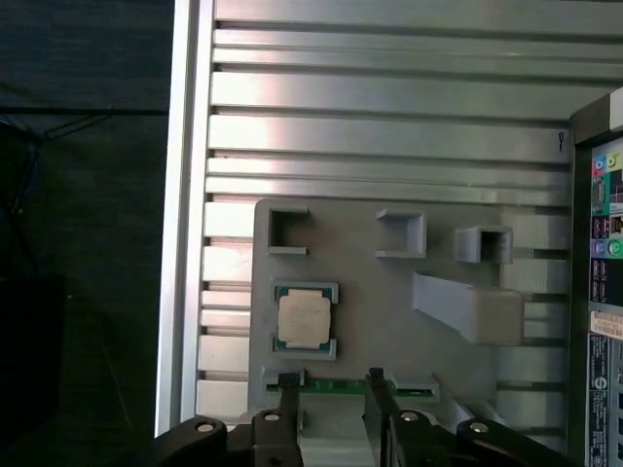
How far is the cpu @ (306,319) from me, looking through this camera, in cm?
32.3 cm from the camera.
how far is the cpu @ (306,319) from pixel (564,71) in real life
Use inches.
Roughly 12.8 in.
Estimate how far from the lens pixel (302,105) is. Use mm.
Roughly 351 mm from the viewpoint.
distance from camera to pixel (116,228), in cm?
That's 120.5 cm.
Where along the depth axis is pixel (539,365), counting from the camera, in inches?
The depth is 13.6 in.
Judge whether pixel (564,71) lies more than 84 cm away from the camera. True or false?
false
